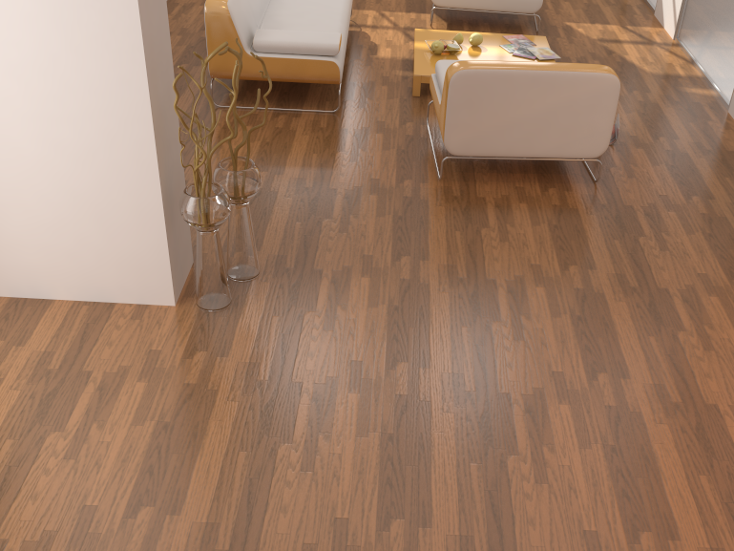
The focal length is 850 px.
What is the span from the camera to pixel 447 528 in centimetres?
267

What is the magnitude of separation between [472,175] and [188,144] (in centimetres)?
165

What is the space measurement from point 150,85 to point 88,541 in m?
1.59

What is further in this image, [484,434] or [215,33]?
[215,33]

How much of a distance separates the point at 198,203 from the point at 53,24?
0.79 metres

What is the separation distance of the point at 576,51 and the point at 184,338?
4487 mm

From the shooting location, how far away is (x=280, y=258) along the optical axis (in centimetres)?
398

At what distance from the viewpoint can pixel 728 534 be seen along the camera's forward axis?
2672 millimetres

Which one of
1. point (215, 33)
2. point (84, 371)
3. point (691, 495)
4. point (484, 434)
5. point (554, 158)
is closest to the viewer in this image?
point (691, 495)

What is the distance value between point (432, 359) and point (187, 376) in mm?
959

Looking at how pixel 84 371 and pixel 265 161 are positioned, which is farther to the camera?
pixel 265 161

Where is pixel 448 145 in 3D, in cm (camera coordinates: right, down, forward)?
(44, -70, 455)

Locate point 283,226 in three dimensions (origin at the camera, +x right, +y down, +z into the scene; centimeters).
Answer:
(-41, -24, 423)

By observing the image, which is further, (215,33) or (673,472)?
(215,33)

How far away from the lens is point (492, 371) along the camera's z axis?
10.9ft

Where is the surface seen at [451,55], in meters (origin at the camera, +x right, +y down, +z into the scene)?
(0.60, -1.55, 5.99)

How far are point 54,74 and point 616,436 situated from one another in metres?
2.41

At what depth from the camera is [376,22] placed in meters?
7.08

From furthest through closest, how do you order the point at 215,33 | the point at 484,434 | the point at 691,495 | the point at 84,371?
the point at 215,33
the point at 84,371
the point at 484,434
the point at 691,495

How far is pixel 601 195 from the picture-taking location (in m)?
4.63

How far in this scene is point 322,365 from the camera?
10.9 feet

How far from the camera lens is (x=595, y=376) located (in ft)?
10.9

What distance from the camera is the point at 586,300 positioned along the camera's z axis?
3.77 m
